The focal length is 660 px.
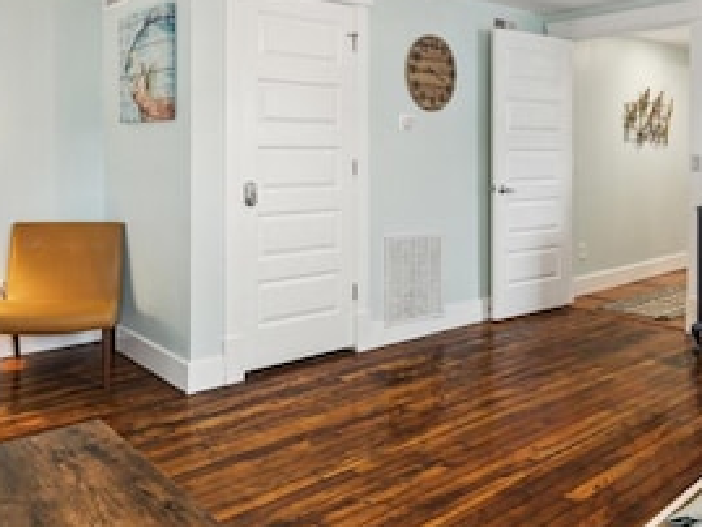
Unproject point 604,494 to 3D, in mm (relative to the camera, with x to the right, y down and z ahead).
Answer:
(872, 787, 2720)

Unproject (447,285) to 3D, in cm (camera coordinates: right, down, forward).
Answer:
(63, 11, 483)

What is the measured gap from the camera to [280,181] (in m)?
3.66

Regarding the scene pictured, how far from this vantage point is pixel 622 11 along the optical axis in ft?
16.3

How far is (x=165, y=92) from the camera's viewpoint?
11.0 feet

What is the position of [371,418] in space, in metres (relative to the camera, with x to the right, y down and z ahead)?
(0.06, 0.68, 3.26)

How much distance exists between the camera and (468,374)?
394cm

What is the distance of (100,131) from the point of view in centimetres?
400

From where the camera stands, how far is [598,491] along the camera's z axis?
2.74 meters

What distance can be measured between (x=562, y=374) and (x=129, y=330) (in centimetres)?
245

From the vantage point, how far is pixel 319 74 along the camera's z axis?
3.73 m

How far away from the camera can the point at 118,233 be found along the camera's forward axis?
3.71m

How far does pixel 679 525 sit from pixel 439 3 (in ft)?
11.7

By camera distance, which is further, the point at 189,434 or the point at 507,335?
the point at 507,335

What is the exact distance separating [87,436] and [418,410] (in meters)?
1.80

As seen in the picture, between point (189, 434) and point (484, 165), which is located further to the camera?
point (484, 165)

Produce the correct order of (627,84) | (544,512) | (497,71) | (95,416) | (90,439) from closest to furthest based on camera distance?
1. (90,439)
2. (544,512)
3. (95,416)
4. (497,71)
5. (627,84)

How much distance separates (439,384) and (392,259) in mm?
954

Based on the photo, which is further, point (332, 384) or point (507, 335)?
point (507, 335)

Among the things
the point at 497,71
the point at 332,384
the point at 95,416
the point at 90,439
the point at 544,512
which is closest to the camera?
the point at 90,439

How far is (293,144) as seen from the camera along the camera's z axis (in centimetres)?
368

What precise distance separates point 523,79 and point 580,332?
1.79 m

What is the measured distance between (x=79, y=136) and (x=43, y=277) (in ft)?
3.00
